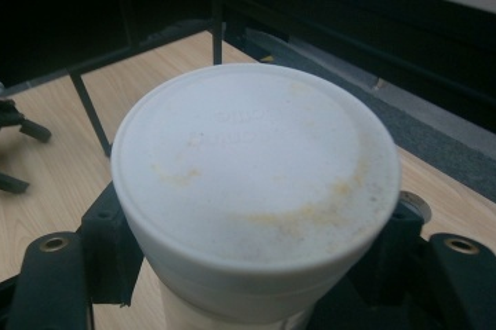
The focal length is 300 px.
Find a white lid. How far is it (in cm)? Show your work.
Pixel: (256, 162)
Edges: (112, 166), (398, 166)
Size in the image = 398 - 112 = 286 px
Real size ≈ 6.1 cm
Depth = focal length * real size / size in the image = 300 * 6.1 / 286 = 6.4 cm
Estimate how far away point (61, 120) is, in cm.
46.6
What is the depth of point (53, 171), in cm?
39.8
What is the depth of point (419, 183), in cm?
36.6
